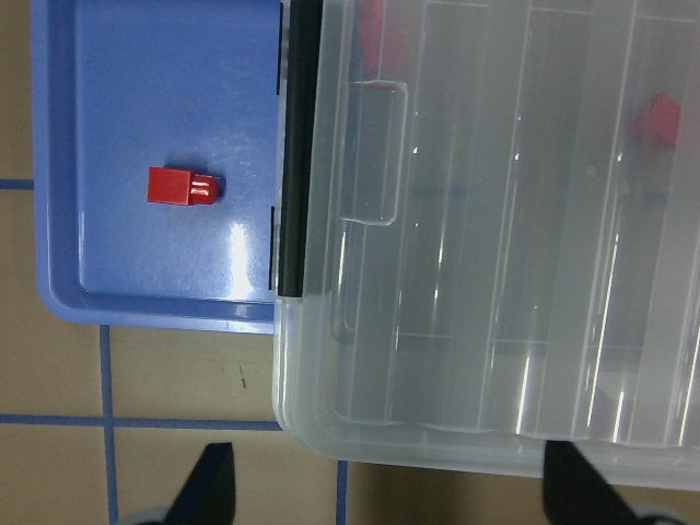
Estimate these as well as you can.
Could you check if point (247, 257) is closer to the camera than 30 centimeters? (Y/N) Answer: N.
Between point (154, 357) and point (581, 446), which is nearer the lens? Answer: Point (581, 446).
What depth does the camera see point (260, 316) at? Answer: 48.0 centimeters.
